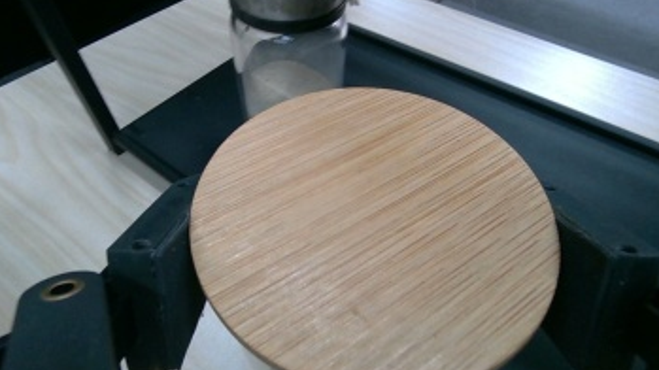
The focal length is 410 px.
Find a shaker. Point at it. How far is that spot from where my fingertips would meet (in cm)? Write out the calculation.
Where the fingertips would meet: pixel (352, 194), depth ≈ 11.2 cm
Shaker: pixel (289, 25), depth ≈ 17.8 cm
Forward = object depth - fingertip depth = 17.8 - 11.2 = 6.6 cm
Right of the fingertips ≈ -2.2 cm
Down from the fingertips ≈ -6.9 cm
Total distance = √(forward² + right² + down²) = √(6.6² + (-2.2)² + (-6.9)²) = 9.8 cm
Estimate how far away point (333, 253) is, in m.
0.069
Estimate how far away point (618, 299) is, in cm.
6.6
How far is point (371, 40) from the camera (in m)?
0.329
